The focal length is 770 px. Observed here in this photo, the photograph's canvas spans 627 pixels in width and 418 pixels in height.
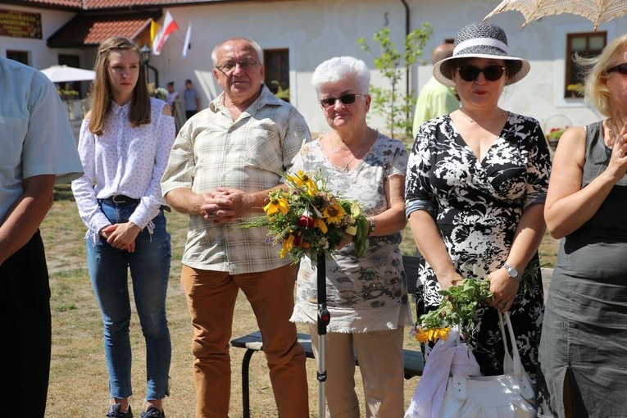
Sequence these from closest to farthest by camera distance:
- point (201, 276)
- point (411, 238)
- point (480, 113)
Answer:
point (480, 113) < point (201, 276) < point (411, 238)

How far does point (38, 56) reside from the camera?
2638 centimetres

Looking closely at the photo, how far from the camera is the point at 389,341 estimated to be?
3670 mm

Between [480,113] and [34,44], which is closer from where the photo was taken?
[480,113]

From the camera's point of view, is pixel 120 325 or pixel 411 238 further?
pixel 411 238

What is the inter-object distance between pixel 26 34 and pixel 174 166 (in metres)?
24.2

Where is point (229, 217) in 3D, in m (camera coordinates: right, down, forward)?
(-0.43, 0.04, 3.95)

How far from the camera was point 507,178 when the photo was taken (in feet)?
10.3

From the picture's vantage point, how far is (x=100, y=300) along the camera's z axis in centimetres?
448

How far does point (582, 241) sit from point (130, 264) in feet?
8.60

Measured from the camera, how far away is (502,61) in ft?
10.7

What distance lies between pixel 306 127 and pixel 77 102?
18.5m

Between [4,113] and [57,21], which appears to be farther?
[57,21]

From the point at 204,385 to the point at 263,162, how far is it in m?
1.24

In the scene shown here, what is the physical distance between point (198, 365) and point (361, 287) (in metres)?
1.11

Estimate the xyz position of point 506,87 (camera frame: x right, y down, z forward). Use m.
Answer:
(0.89, -0.56, 3.56)

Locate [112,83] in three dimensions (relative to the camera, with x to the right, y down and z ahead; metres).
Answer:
(-1.17, -0.73, 4.49)

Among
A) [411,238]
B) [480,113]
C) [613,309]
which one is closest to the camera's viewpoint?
[613,309]

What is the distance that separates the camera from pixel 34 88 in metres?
2.92

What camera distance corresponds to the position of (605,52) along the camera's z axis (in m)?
2.87

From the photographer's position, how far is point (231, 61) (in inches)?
161

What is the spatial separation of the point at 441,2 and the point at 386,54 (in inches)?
258

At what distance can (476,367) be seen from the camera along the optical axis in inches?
124
